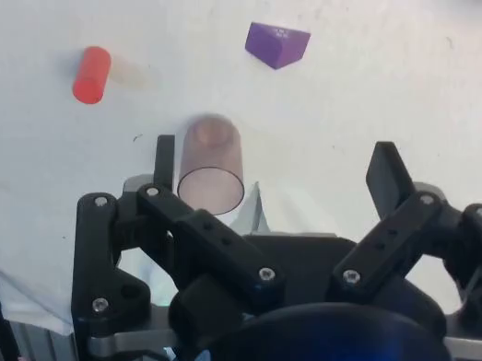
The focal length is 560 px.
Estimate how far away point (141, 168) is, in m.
0.68
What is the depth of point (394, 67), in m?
0.56
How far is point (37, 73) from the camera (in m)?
0.59
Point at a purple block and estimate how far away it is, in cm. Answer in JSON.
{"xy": [277, 46], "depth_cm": 51.9}
